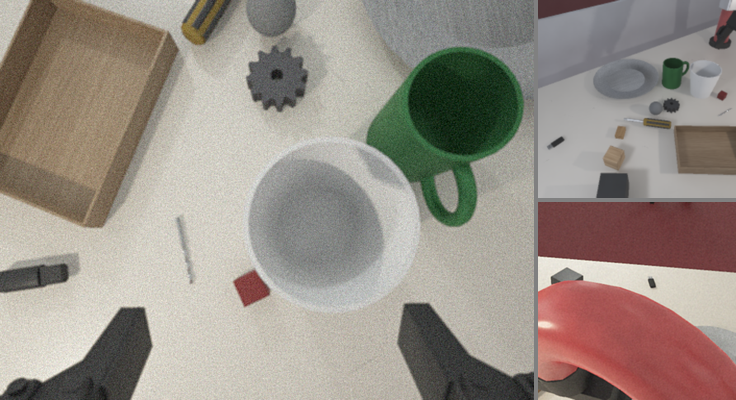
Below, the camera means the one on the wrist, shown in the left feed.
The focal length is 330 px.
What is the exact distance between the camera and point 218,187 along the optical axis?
27.0cm

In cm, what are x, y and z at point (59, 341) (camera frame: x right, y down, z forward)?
(-16.6, 11.3, 26.4)

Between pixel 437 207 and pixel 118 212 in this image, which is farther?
pixel 118 212

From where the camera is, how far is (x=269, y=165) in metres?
0.17

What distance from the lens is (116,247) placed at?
0.27 m

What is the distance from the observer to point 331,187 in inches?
9.74

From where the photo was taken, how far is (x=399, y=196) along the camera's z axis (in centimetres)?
17.8

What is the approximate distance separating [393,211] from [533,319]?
16.3cm

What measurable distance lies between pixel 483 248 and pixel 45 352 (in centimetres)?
35.4

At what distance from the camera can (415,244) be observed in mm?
167

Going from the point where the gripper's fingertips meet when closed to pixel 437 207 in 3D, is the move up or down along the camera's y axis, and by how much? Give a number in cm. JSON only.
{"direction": "up", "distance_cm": 4.1}

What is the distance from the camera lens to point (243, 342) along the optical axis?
25.7cm

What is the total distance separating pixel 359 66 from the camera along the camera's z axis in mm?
273

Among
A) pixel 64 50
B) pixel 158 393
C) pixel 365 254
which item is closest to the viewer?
pixel 365 254

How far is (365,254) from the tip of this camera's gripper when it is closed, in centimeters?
11.3

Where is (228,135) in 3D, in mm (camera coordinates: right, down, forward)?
(-32, -54, 273)

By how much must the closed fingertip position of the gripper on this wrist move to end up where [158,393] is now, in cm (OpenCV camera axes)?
(-8.6, 10.4, 13.6)

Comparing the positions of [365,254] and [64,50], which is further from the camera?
[64,50]

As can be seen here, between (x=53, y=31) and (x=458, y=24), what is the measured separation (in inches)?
13.45

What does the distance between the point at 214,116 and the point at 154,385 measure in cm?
22.0

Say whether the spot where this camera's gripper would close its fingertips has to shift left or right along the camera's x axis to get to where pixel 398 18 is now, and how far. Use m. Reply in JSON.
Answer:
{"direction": "right", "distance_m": 0.103}

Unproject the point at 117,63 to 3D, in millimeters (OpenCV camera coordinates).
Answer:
(-127, -117, 281)

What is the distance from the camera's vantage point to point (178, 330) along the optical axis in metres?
0.26

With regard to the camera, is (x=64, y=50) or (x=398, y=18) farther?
(x=64, y=50)

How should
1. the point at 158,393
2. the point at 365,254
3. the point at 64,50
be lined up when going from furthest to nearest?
1. the point at 64,50
2. the point at 158,393
3. the point at 365,254

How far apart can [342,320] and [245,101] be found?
19.2 cm

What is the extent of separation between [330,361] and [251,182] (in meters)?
0.15
